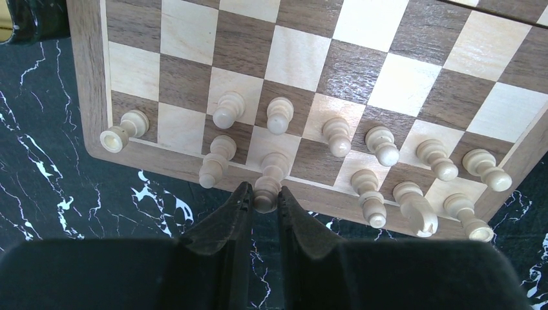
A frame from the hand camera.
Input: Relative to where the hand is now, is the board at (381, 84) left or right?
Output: right
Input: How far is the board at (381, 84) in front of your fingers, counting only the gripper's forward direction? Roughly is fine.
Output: 5 cm
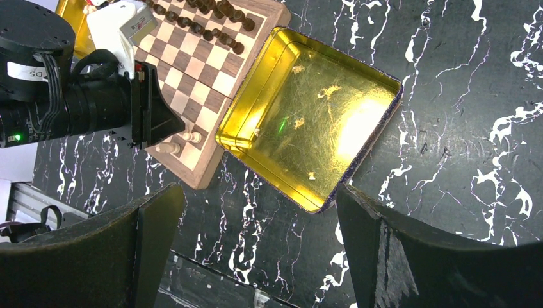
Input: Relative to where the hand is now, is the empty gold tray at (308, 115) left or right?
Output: right
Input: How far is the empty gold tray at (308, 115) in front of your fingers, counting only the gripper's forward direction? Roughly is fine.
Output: 19 cm
